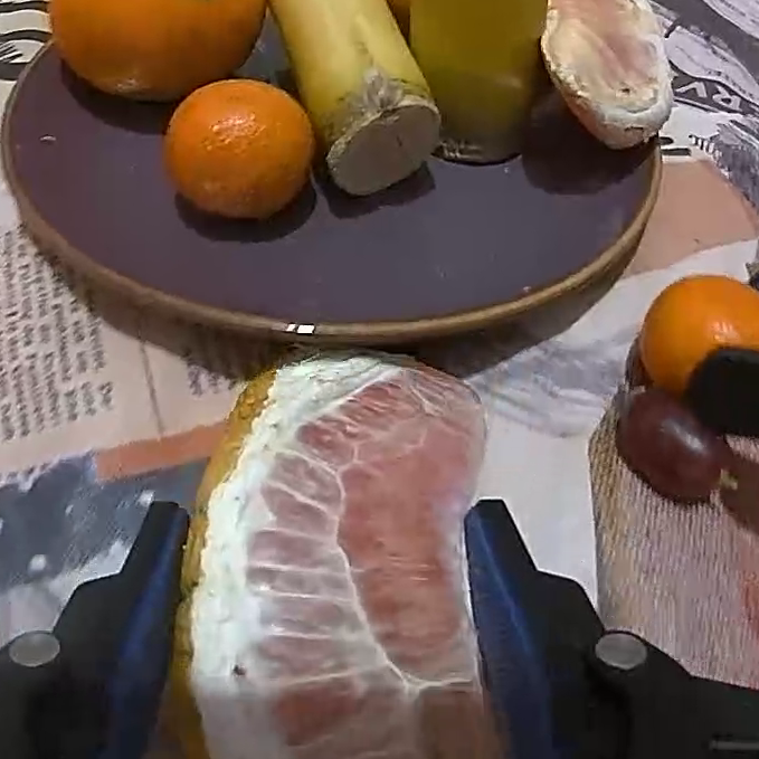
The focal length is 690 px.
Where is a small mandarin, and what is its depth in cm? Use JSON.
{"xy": [238, 146], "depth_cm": 15.3}
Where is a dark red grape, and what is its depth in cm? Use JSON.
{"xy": [671, 446], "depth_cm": 12.7}
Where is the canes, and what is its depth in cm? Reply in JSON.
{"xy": [335, 26], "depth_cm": 16.8}
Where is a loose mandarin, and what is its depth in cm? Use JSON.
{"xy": [711, 319], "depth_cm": 12.8}
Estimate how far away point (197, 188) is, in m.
0.16
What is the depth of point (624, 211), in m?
0.16
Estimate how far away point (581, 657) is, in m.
0.08
